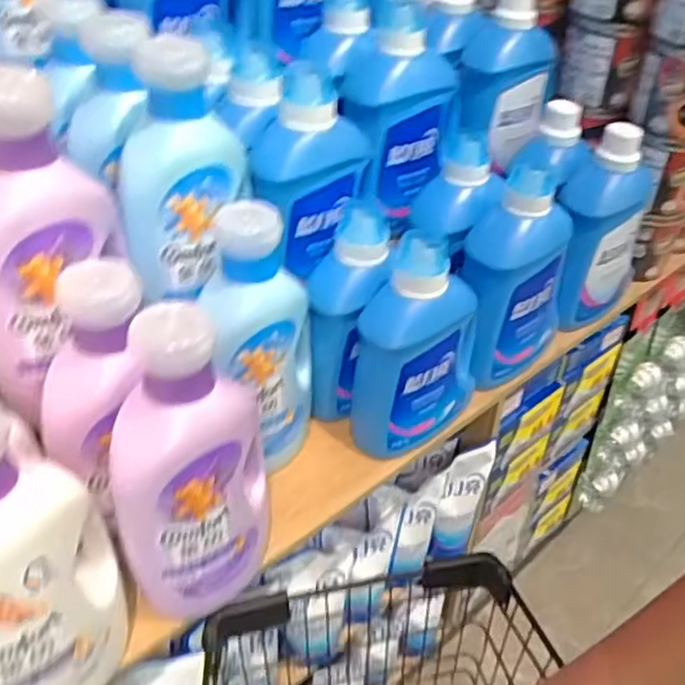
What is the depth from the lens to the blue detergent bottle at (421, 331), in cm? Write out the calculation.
Opposite edges: (418, 230), (400, 456)
Actual size parallel to the image plane ≈ 26.6 cm
Size in the image = √((418 - 400)² + (456 - 230)²) = 227 px
Focal length ≈ 710 px
Distance = focal length × actual size / size in the image = 710 × 26.6 / 227 = 83.2 cm
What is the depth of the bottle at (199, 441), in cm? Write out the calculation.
Opposite edges: (169, 300), (199, 618)
Actual size parallel to the image plane ≈ 27.9 cm
Size in the image = √((199 - 169)² + (618 - 300)²) = 319 px
Distance = focal length × actual size / size in the image = 710 × 27.9 / 319 = 62.1 cm
